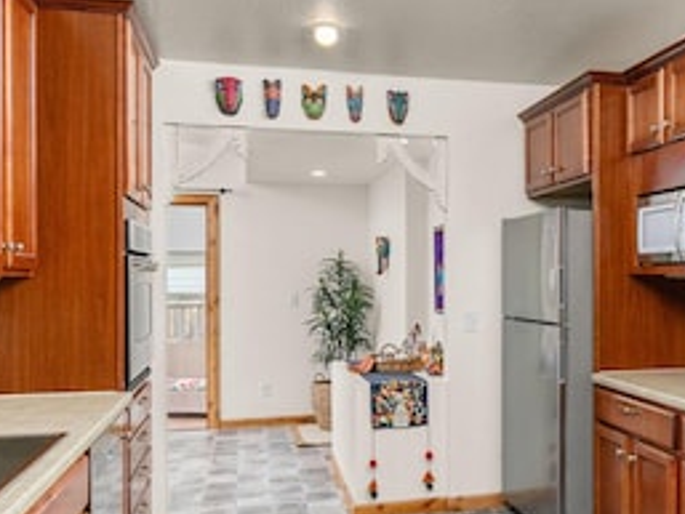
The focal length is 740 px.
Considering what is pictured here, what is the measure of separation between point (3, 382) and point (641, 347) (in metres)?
2.71

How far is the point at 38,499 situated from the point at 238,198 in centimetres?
548

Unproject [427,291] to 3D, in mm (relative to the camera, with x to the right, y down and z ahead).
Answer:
(645, 256, 5364)

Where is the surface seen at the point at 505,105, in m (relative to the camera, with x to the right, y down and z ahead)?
(1.00, -0.92, 4.44)

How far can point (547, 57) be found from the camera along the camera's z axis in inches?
155

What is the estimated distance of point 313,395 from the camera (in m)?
6.92

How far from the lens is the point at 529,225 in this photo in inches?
149

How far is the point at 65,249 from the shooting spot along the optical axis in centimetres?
302

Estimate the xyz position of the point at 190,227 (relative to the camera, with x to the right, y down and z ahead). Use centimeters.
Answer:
(-153, -30, 828)

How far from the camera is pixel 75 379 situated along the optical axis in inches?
119

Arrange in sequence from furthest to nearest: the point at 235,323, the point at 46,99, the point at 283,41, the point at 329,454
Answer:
the point at 235,323 > the point at 329,454 > the point at 283,41 > the point at 46,99

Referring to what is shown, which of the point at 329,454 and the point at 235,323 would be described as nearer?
the point at 329,454

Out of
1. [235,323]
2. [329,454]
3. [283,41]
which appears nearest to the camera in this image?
[283,41]

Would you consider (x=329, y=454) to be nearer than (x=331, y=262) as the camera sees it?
Yes

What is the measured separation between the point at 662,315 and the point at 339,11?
2090 mm

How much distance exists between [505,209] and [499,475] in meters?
1.60

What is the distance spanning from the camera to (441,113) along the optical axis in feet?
14.4

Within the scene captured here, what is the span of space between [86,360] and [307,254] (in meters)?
4.31

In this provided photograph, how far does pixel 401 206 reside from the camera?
19.9ft

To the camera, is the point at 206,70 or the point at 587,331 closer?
the point at 587,331

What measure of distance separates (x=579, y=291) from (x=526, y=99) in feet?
5.03

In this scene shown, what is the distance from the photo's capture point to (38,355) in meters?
3.02

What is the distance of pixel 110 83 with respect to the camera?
9.94ft
